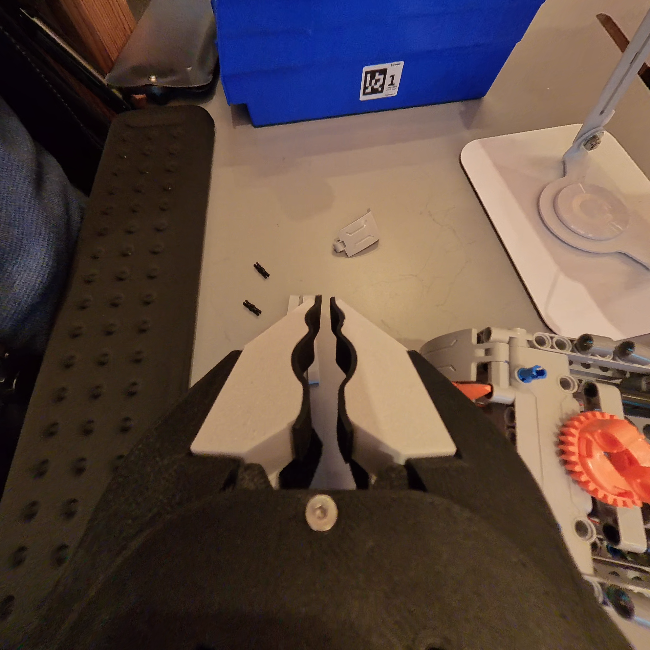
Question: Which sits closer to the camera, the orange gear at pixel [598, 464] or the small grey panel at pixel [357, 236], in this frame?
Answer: The closer one is the orange gear.

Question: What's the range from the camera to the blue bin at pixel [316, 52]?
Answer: Looks like 23.7 centimetres.

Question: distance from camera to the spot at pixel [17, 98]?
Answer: About 28.3 centimetres.

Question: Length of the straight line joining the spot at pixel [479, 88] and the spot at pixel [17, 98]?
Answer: Somewhere around 48.9 centimetres.

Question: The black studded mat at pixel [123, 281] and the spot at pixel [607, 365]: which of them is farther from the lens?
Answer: Farther: the black studded mat at pixel [123, 281]

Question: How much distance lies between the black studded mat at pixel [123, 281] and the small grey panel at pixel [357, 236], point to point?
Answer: Somewhere around 18.6 centimetres.

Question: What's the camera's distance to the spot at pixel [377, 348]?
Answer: It's about 9.6 centimetres away.

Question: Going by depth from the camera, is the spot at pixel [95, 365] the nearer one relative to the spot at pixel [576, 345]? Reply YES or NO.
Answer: NO.

